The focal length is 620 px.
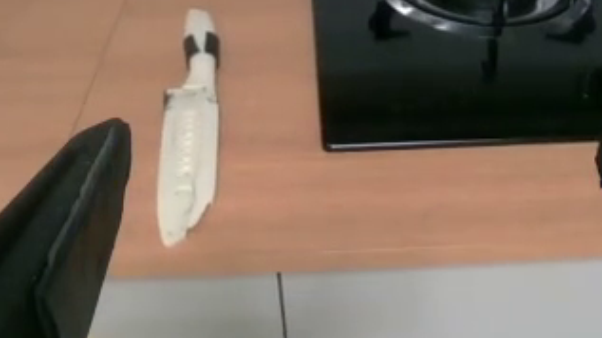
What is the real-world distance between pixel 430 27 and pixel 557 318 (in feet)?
0.85

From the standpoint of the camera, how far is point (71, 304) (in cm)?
10.3

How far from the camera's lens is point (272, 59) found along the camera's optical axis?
50.4 centimetres

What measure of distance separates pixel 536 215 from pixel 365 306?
0.458ft

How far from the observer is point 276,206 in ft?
1.31

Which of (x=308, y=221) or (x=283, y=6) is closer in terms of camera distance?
(x=308, y=221)

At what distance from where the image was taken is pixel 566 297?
1.443ft

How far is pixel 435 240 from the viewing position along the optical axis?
1.250 ft

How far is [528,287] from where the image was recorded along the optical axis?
428mm

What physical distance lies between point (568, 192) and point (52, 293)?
0.37 m

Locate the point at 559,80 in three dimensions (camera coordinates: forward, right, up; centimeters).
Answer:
(47.6, 20.3, 6.9)

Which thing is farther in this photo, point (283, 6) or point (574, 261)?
point (283, 6)

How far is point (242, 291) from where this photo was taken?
432 millimetres

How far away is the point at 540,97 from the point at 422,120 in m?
0.10

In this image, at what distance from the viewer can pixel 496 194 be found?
1.321 ft

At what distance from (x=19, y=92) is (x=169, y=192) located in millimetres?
178

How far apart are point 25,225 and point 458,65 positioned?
43.6 cm

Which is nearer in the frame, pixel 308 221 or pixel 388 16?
pixel 308 221

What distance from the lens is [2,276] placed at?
3.68 inches

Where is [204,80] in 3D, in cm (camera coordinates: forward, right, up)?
(47.4, -7.3, 6.8)

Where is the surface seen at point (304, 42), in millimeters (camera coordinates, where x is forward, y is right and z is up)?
(520, 4, 107)
